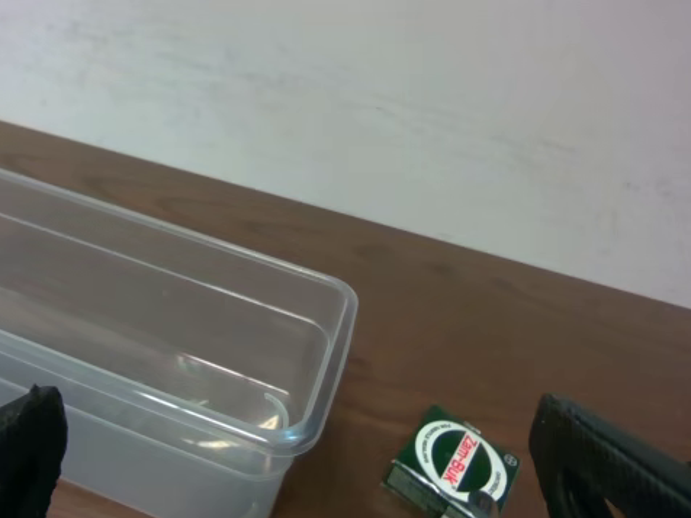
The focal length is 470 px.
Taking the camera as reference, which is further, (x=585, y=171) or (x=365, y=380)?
(x=585, y=171)

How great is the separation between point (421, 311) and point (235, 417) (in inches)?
8.83

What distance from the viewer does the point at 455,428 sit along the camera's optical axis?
0.943 feet

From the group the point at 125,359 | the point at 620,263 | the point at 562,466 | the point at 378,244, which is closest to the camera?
the point at 562,466

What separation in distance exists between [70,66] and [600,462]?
67.6cm

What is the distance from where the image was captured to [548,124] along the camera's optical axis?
551 mm

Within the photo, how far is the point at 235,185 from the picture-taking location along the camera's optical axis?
1.998 ft

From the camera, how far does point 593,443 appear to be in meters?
0.08

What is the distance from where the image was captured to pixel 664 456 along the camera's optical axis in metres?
0.07

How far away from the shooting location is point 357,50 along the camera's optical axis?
52.5 centimetres

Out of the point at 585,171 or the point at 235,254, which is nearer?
the point at 235,254

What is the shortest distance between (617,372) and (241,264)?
14.72 inches

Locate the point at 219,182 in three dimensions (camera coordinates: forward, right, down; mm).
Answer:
(604, -165, -101)

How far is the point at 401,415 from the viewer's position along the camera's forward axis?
13.17 inches

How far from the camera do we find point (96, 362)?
30.1 cm

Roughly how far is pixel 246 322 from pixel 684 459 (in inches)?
13.52

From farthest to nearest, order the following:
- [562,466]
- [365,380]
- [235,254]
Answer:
[365,380], [235,254], [562,466]

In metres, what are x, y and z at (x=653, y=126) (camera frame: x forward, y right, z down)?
(0.547, 0.335, -0.145)

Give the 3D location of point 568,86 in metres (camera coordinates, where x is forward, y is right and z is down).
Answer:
(0.533, 0.239, -0.187)

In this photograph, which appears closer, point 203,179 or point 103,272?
point 103,272

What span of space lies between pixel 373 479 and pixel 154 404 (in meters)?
0.16

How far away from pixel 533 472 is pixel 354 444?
120 mm

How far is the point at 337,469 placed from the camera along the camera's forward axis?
28.3cm
